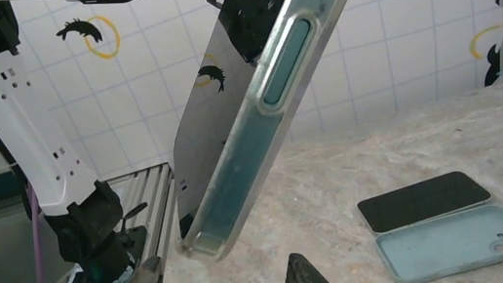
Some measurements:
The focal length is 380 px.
distance camera the phone case at x=483, y=236
The camera is separated from the phone case at x=483, y=236 by 41.5 centimeters.
Report the longest visible dimension of the dark phone.
From one end to the other, the dark phone is roughly 14.4 centimeters.
How far does the phone case at x=483, y=236 sit from the dark phone at x=424, y=200?
The dark phone at x=424, y=200 and the phone case at x=483, y=236 sit about 7.8 centimeters from each other.
How far from the camera would you say the dark phone is?
The dark phone is at a depth of 48.1 centimeters.
